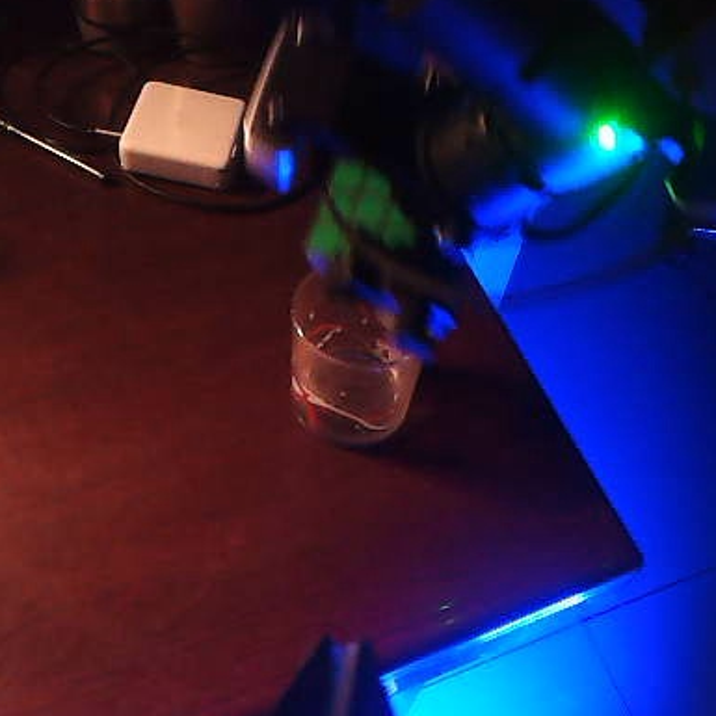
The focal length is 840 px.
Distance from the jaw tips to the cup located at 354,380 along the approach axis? Approx. 0.320 metres.
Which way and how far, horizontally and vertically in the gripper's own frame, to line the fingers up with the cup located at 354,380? Left 0.032 metres, then down 0.174 metres.
